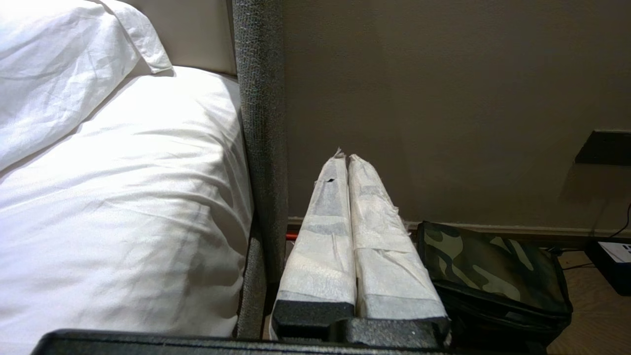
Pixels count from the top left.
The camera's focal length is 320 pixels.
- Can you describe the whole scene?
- A gripper with two fingers wrapped in pale tape points into a room beside a bed with white bedding. To the right, a camouflage-patterned bag sits on the floor against a plain brownish-grey wall. A dark object with a cable is partly visible at the right edge.
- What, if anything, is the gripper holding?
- Nothing
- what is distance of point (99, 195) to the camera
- I'd estimate 11 in.
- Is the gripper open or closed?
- The gripper is closed, or very nearly so, with its two fingers side by side.
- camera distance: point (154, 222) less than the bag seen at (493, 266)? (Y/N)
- Y.
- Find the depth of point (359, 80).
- It's about 28 in away.
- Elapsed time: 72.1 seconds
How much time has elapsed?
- The elapsed time is 72.1 seconds.
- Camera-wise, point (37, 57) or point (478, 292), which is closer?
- Closer: point (37, 57)
